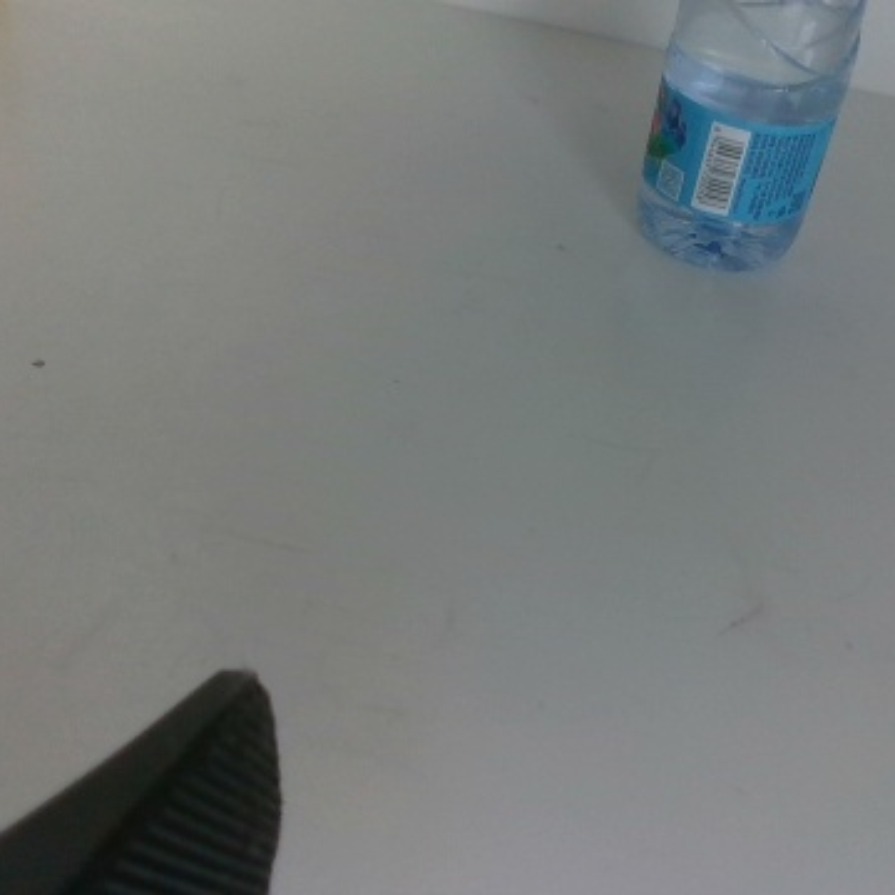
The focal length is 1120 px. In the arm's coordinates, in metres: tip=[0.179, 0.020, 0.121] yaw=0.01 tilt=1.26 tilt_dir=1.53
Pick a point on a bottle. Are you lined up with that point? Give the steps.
Bottle: at (759, 60)
Where the gripper would land if it went straight down: below the picture
Offset right in the picture: about 0.068 m
Offset up in the picture: about 0.303 m
Picture right, in the arm's axes = (cos(yaw), sin(yaw)) = (cos(0.01), sin(0.01)) = (1.000, 0.010)
Picture up, in the arm's axes = (-sin(yaw), cos(yaw)) = (-0.010, 1.000)
Move = offset right * picture right + offset up * picture up = 0.068 * (1.000, 0.010) + 0.303 * (-0.010, 1.000) = (0.065, 0.304) m
New position = tip + move = (0.179, 0.020) + (0.065, 0.304) = (0.244, 0.324) m
Distance to move = sqrt(0.065^2 + 0.304^2) = 0.311 m
Lined up (within 0.02 m)? 0.311 >= 0.02, so no
